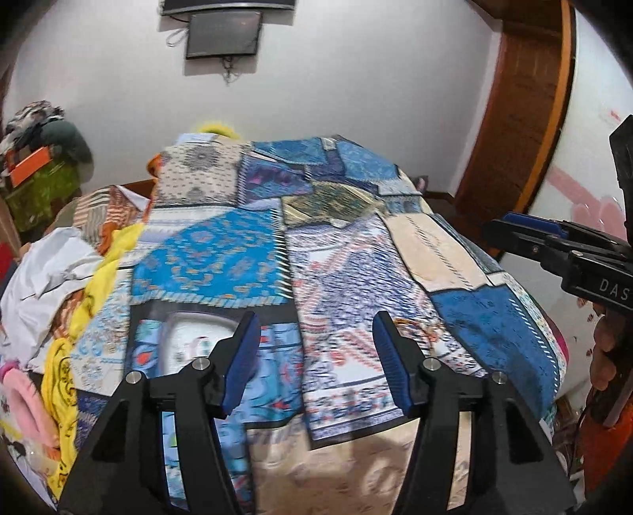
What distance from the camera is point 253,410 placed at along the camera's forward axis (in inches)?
7.24

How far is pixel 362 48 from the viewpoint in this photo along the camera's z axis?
106.5 centimetres

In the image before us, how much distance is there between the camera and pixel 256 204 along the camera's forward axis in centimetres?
49.6

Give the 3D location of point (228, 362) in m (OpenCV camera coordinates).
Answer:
(-0.031, 0.037, 0.075)

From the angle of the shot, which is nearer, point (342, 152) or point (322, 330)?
point (322, 330)

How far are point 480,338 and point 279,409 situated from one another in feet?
0.711

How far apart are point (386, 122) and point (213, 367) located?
5.824 feet

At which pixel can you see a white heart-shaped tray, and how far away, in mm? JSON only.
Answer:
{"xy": [190, 337], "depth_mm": 210}

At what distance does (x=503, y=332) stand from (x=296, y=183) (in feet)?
2.024

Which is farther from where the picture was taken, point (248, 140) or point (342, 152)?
point (248, 140)

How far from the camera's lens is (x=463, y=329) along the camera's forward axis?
0.739ft

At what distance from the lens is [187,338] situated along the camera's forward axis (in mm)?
208

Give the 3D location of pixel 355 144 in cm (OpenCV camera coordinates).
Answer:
(14.7, -42.3, 85.3)

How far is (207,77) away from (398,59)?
3.927ft

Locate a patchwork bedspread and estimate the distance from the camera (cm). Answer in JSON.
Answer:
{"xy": [356, 254], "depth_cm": 32.3}

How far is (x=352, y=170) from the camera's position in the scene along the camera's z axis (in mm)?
732

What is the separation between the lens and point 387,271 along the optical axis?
0.950ft

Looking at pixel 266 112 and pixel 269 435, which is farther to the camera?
pixel 266 112

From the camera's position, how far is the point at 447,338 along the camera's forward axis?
0.224 meters
